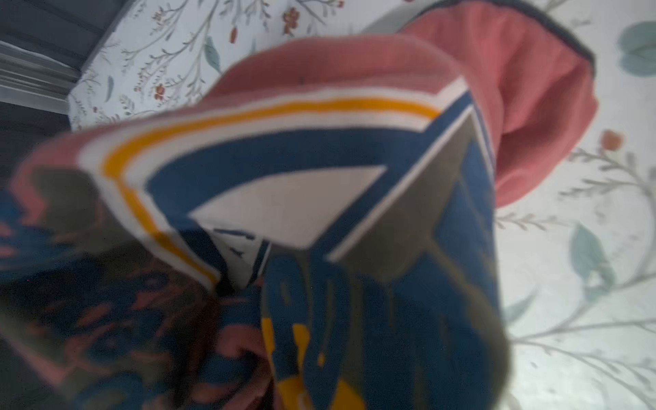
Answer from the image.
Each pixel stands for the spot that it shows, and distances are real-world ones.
### Can you measure pixel (596, 283) to pixel (495, 98)?
7.9 centimeters

### Estimate the distance between the camera and pixel (533, 42).
8.2 centimeters or so.

### how far apart pixel (439, 19) and pixel (563, 274)
That's roughly 10.7 centimeters.

### From the camera, how far is pixel (439, 19)?
Maybe 8.7 centimeters.

### What's the depth of pixel (596, 283) in this frame?
It's 9.0 centimeters away.

